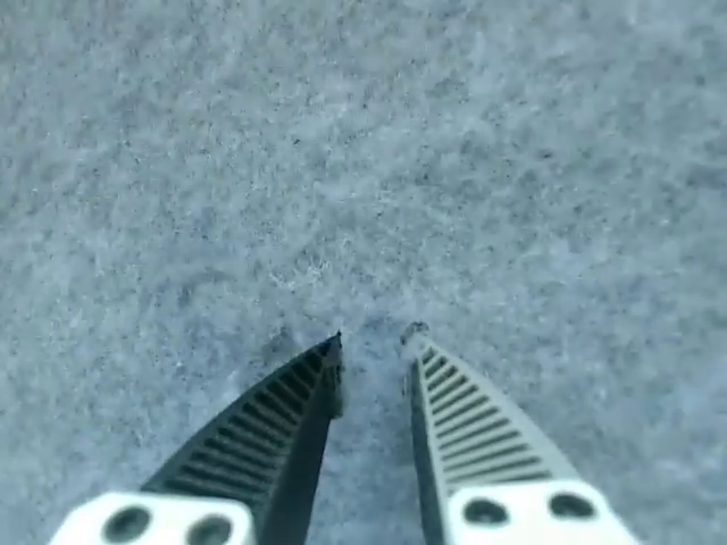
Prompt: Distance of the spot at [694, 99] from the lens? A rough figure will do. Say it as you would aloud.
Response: ten centimetres

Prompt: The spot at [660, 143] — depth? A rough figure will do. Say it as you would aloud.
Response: eleven centimetres

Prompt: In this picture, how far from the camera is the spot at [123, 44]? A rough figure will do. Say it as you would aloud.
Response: seventeen centimetres

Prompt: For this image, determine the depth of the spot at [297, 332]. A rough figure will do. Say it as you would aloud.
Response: fourteen centimetres

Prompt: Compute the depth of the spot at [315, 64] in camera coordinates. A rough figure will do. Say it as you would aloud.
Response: fourteen centimetres

